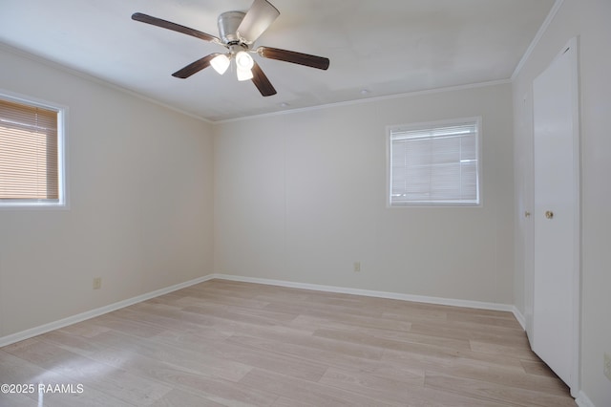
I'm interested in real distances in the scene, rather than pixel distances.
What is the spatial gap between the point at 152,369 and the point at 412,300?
9.38 feet

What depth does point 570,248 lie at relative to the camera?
176 centimetres

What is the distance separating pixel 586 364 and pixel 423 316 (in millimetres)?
1503

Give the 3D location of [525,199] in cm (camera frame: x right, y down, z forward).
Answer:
(198, -4, 257)

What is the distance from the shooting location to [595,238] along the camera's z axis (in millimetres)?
1524

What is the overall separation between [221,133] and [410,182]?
3074 millimetres

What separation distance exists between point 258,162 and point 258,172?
15cm

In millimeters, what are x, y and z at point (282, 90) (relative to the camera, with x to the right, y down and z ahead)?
(-284, -1372, 3463)

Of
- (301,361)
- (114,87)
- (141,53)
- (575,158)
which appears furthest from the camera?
(114,87)

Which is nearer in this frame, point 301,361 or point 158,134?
point 301,361

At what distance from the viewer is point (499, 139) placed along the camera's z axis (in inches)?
126

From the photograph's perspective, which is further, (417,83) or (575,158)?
(417,83)

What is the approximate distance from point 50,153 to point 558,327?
4.49m

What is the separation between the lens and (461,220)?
336cm

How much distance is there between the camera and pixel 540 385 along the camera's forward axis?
6.13 ft

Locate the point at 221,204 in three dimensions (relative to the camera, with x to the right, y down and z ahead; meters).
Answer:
(-1.39, 0.02, 4.74)

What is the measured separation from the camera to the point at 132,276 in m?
3.51

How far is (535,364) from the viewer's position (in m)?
2.12

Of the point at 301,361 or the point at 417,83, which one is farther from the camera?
the point at 417,83

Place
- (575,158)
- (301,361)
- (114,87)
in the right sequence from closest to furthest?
(575,158) < (301,361) < (114,87)

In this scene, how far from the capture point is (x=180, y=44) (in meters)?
2.42

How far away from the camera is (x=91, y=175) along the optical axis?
122 inches

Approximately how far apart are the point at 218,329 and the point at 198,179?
2492 millimetres
